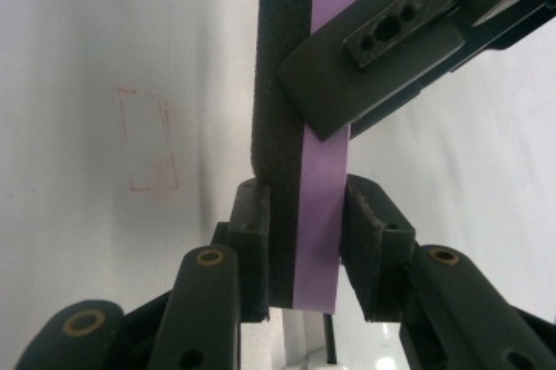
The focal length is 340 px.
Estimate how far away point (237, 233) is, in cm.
7.5
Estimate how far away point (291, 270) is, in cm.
9.8
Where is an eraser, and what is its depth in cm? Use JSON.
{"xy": [320, 191], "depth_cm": 9.3}
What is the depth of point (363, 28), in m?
0.077
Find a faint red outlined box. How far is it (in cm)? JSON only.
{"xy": [150, 139], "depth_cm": 14.8}
